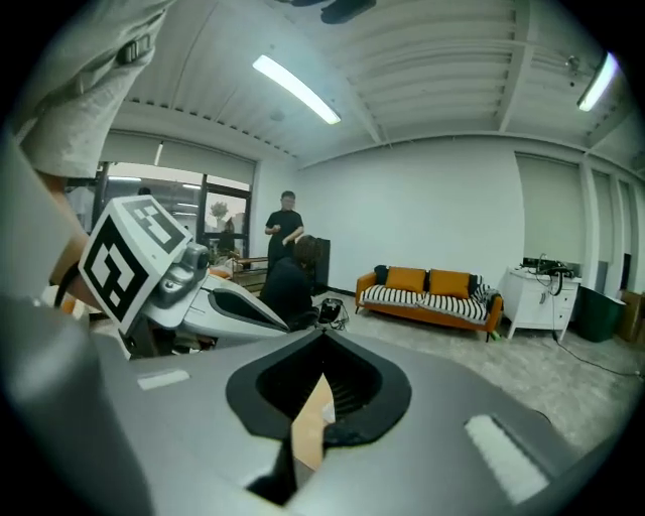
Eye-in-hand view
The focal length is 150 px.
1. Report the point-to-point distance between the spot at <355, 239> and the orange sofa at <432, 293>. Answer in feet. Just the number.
5
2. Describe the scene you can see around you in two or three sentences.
I'm in a bright room with white walls, a grey floor and strip lights on the ceiling. An orange sofa with cushions and a striped cover stands by the wall, next to a white cabinet. To the left there are people near large windows, and a device carrying black-and-white square markers is close to me.
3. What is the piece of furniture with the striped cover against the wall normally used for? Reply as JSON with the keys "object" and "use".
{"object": "sofa", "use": "sitting or resting on"}
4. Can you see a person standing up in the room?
Yes, someone in dark clothes.
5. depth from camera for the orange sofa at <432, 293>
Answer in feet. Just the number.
5
